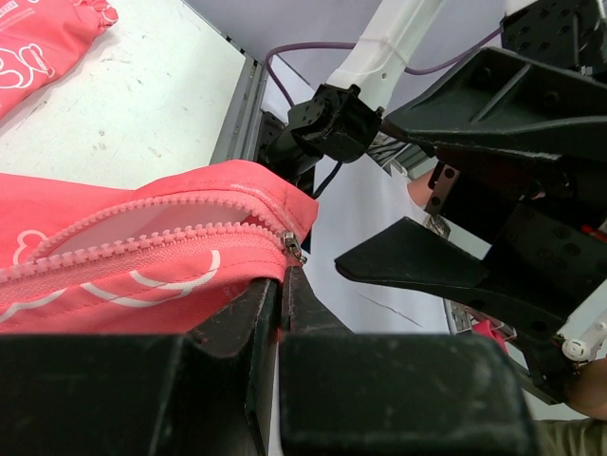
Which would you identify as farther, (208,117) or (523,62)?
(208,117)

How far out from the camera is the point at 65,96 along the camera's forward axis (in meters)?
0.34

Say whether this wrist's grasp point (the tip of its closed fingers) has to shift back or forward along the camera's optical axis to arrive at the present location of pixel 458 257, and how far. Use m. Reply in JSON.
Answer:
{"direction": "forward", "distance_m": 0.052}

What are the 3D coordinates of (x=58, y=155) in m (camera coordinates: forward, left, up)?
(0.303, 0.196, 0.063)

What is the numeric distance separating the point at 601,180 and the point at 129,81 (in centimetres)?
42.0

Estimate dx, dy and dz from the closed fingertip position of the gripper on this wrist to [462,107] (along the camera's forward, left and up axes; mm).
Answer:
(1, -73, 67)

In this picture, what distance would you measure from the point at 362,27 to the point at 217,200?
2.077 ft

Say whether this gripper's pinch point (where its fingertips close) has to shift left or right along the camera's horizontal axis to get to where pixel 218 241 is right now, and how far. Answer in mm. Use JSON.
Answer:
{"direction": "left", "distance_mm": 21}

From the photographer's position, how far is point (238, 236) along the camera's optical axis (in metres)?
0.13

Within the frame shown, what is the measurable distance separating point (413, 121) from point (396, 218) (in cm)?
63.4

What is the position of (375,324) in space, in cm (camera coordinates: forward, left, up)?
(52.5, -11.1, -13.0)

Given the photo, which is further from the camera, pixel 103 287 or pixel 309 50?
pixel 309 50

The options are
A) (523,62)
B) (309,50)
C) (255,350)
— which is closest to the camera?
(255,350)

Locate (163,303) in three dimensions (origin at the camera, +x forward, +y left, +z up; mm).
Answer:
(126, 45, -24)

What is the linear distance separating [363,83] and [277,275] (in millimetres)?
338

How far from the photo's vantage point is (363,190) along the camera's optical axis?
2.299ft

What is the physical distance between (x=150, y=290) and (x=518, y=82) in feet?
0.56

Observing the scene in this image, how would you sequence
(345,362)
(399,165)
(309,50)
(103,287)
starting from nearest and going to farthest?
(345,362) → (103,287) → (309,50) → (399,165)

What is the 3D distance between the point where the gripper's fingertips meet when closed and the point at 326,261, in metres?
0.37

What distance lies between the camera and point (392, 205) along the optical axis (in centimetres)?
76.7

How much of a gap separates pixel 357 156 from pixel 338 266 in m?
0.29

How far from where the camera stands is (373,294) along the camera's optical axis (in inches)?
22.01

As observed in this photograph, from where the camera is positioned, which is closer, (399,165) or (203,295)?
(203,295)

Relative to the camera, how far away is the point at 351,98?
0.40 m

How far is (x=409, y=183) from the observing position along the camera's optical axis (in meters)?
0.89

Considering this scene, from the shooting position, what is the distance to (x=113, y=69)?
15.41 inches

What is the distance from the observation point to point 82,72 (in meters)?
0.36
